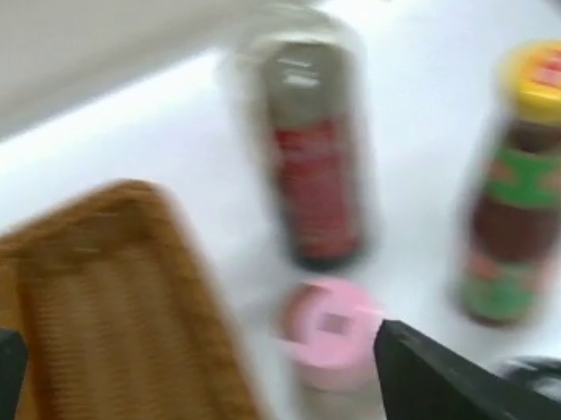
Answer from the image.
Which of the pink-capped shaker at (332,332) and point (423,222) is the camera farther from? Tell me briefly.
Point (423,222), by depth.
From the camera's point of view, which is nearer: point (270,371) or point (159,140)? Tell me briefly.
That's point (270,371).
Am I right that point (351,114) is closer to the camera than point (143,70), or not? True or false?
true
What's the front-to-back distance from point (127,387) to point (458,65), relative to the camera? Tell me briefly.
I'd say 11 centimetres.
